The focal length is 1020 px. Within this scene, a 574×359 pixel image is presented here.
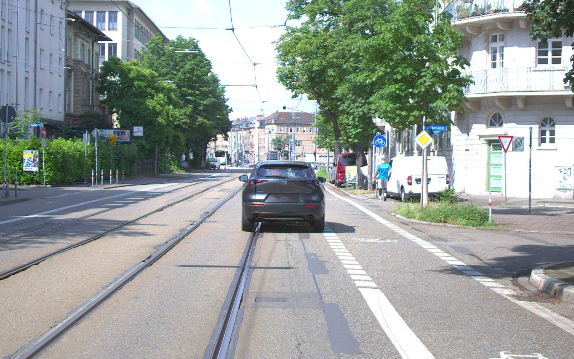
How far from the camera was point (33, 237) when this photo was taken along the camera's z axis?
19.7 m

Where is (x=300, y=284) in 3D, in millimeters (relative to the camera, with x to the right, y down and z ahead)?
(198, 1355, 12891)

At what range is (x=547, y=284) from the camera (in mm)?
13405

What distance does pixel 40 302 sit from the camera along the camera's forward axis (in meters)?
10.7

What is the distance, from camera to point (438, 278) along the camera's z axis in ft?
46.8

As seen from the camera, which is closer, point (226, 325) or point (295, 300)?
point (226, 325)

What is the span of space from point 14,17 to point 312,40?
2160 centimetres

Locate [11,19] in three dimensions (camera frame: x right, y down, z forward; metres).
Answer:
(-17.02, -9.62, 63.66)

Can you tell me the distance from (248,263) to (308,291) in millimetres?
3276

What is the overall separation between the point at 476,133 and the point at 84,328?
40128mm

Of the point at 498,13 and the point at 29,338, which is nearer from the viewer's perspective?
the point at 29,338

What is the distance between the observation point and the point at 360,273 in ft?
47.2

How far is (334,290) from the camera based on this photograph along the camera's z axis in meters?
12.3

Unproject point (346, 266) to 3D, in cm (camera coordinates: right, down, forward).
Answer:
(91, 133, 1509)

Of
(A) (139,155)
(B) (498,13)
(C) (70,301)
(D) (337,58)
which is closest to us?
(C) (70,301)

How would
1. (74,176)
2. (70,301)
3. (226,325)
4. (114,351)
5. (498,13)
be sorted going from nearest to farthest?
(114,351), (226,325), (70,301), (498,13), (74,176)

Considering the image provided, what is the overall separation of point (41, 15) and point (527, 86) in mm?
39510

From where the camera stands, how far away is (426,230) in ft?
80.5

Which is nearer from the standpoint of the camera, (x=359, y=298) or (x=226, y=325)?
(x=226, y=325)

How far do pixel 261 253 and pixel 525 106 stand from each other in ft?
95.2

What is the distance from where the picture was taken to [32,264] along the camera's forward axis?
14.7 metres

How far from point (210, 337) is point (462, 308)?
3601mm

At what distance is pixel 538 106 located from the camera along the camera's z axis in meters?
43.4
